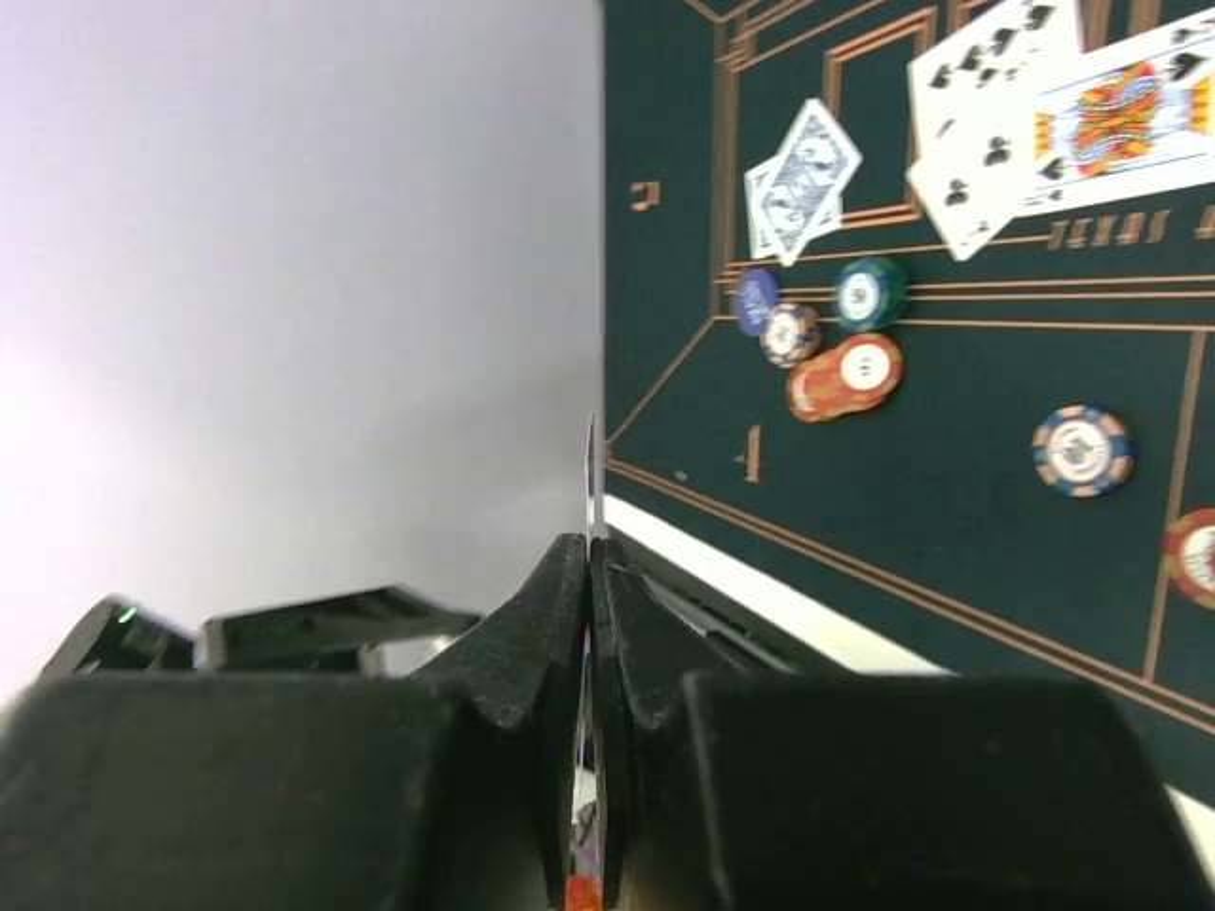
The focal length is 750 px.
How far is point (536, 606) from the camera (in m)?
0.101
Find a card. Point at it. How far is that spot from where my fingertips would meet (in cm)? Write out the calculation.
Where the fingertips would meet: at (588, 547), depth ≈ 14.9 cm
Card: at (1124, 118), depth ≈ 30.6 cm
Ahead = object depth - fingertip depth = 30.6 - 14.9 = 15.7 cm
Right of the fingertips ≈ 21.9 cm
Down from the fingertips ≈ -15.7 cm
Total distance = √(ahead² + right² + down²) = √(15.7² + 21.9² + (-15.7)²) = 31.2 cm
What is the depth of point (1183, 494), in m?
0.297
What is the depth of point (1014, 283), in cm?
35.8
